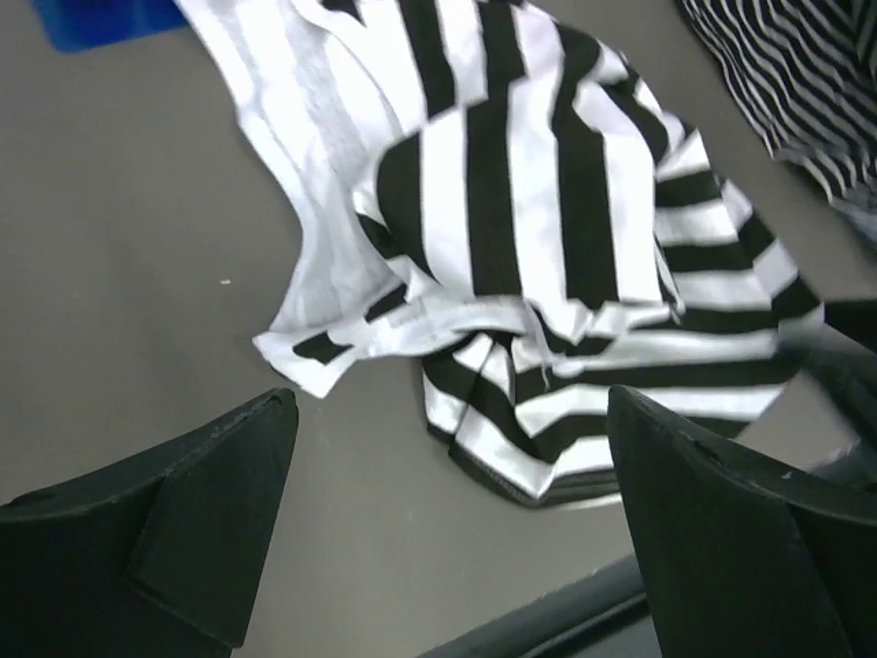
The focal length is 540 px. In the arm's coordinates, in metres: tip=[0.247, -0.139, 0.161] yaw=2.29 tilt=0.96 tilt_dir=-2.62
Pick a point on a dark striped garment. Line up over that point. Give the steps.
Dark striped garment: at (518, 226)
Where the gripper would land: (377, 380)
Offset right in the picture ≈ 0.045 m
Offset up in the picture ≈ 0.065 m
Picture right, in the arm's axes = (cos(yaw), sin(yaw)) = (cos(2.29), sin(2.29)) = (-0.659, 0.752)
Picture up, in the arm's axes = (-sin(yaw), cos(yaw)) = (-0.752, -0.659)
Move = offset right × picture right + offset up × picture up = 0.045 × (-0.659, 0.752) + 0.065 × (-0.752, -0.659) = (-0.079, -0.009) m
New position = tip + move = (0.247, -0.139) + (-0.079, -0.009) = (0.168, -0.148) m
Distance to move = √((-0.079)² + (-0.009)²) = 0.080 m
Lined up before the move (within 0.02 m)? 0.080 ≥ 0.02, so no
